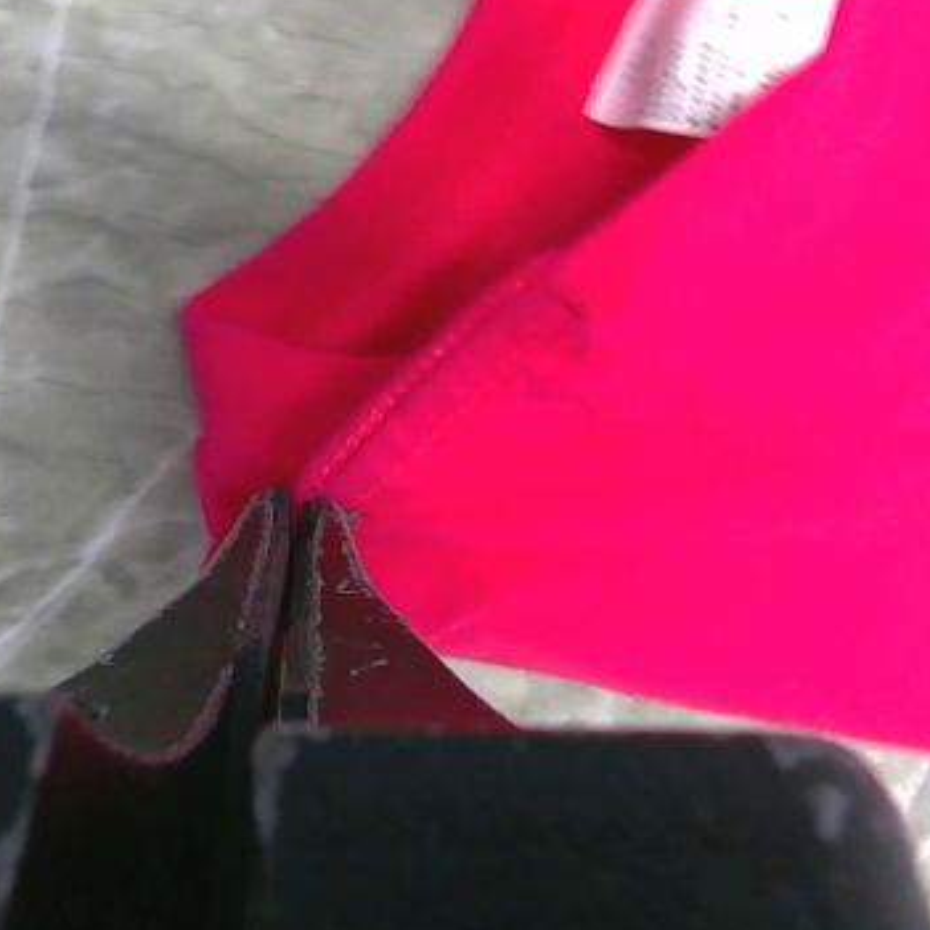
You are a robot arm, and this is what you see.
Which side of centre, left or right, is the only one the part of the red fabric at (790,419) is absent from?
left
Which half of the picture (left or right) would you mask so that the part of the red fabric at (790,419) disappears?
right
